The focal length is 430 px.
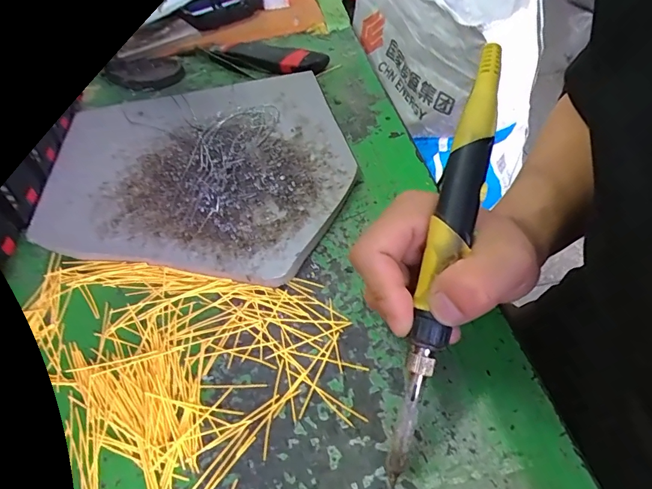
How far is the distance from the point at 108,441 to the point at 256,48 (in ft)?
1.533

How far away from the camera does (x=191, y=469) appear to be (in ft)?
0.672

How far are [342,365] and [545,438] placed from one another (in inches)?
4.10

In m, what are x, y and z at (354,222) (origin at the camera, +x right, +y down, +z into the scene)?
(0.021, -0.016, 0.317)

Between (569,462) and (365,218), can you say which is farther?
(365,218)

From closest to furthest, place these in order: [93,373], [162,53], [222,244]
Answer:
[93,373] → [222,244] → [162,53]

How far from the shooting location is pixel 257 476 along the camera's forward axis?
0.202 m

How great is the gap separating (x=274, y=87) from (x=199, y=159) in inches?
5.24

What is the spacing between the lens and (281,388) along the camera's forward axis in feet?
0.761

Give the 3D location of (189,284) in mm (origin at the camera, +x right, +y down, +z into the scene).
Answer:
(-91, 27, 286)

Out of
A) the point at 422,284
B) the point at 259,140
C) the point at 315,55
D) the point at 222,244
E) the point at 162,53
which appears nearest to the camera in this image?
the point at 422,284

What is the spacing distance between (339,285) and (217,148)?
18.4 centimetres

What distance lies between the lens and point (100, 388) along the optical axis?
0.238 m

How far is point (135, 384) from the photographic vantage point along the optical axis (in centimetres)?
23.8

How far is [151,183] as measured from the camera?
1.168ft

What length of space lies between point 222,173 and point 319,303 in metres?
0.148

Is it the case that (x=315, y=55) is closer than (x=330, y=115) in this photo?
No

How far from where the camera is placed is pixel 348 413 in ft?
0.724

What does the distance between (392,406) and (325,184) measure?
174 millimetres

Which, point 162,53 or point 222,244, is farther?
point 162,53

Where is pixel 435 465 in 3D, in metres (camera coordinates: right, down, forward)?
(0.051, 0.103, 0.199)

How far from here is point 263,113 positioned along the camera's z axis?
41.3 centimetres

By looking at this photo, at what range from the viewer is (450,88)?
0.566 m
